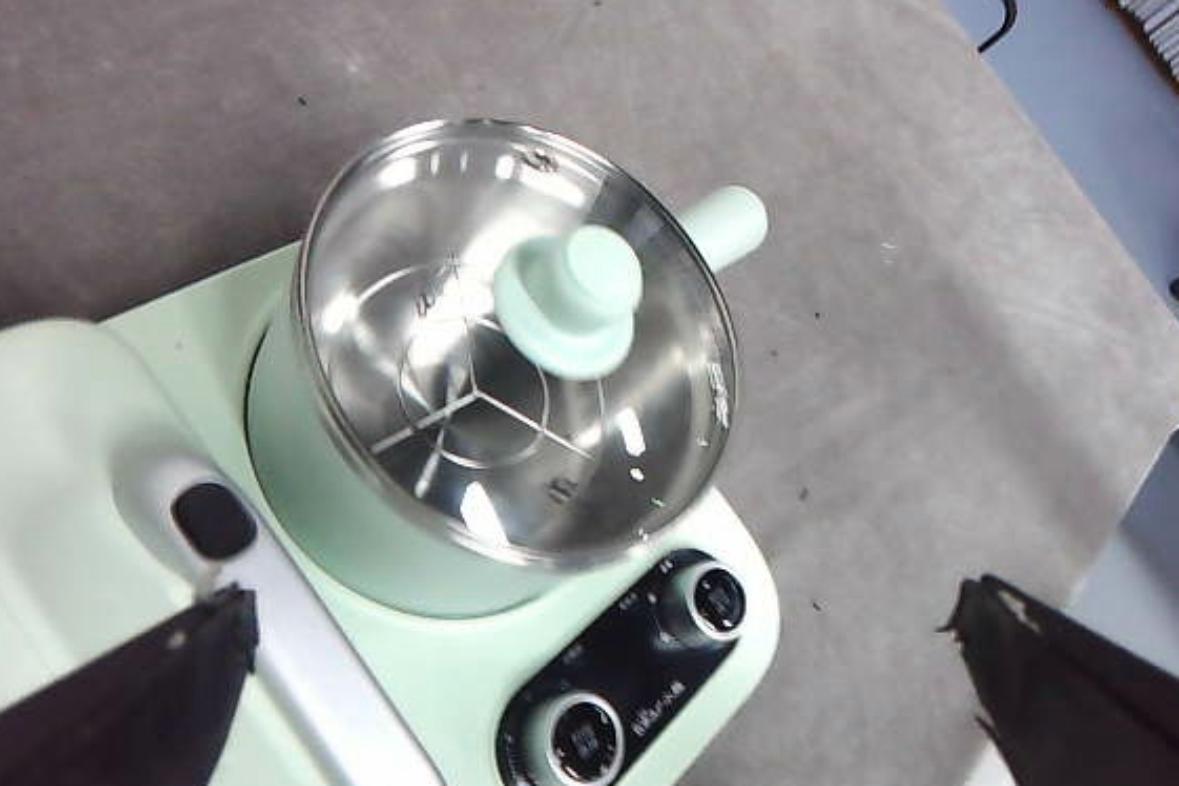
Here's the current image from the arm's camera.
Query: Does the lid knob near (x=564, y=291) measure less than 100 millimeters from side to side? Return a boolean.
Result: true
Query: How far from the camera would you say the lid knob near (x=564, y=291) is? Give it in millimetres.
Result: 281 millimeters
